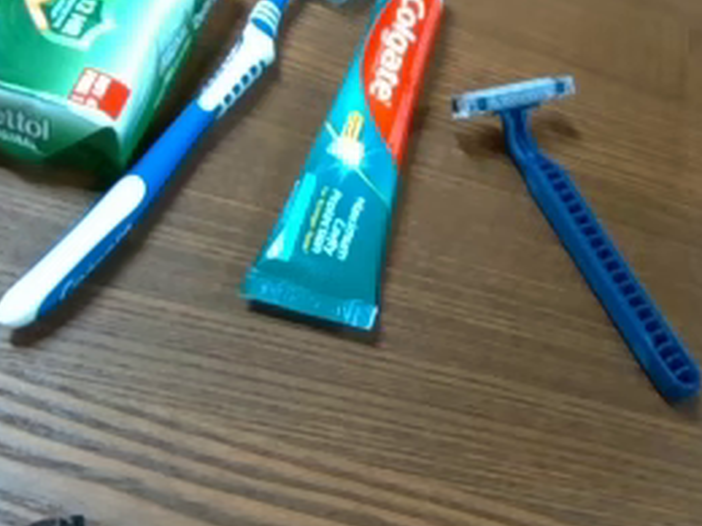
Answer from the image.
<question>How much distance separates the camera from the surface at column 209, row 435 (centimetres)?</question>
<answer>I'd say 21.5 centimetres.</answer>
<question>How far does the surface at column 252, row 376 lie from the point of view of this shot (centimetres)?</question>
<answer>It's 22.4 centimetres away.</answer>
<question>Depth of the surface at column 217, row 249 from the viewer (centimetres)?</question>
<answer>24.3 centimetres or so.</answer>
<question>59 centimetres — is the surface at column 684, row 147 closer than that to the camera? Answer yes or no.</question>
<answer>Yes.</answer>
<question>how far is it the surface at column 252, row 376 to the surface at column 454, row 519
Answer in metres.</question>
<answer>Around 0.061 metres, point to point.</answer>
